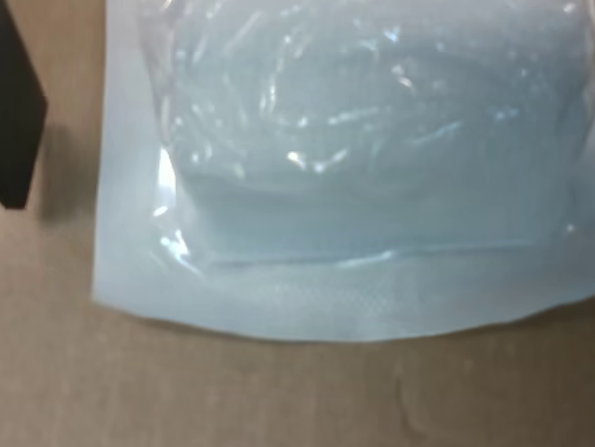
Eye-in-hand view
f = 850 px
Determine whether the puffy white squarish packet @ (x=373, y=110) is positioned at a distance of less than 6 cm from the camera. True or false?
false
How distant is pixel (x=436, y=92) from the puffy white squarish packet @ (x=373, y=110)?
0.7 cm
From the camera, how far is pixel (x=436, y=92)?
9.3 cm
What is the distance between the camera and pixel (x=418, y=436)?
10.6 cm
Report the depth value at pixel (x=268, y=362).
11.0 cm
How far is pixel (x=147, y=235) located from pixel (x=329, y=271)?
2.4 cm
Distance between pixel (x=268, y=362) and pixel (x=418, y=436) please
2.1 cm
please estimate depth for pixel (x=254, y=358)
11.0 cm
